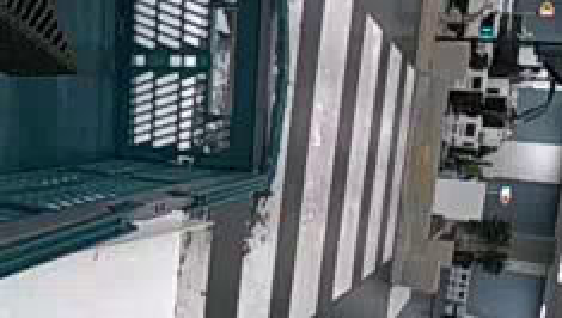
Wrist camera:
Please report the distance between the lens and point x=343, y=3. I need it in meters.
3.47
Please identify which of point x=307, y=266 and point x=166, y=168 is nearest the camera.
point x=166, y=168
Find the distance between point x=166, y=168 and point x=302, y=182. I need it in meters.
2.73
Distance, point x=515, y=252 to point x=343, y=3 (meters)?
12.76
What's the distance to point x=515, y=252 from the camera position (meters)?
14.18
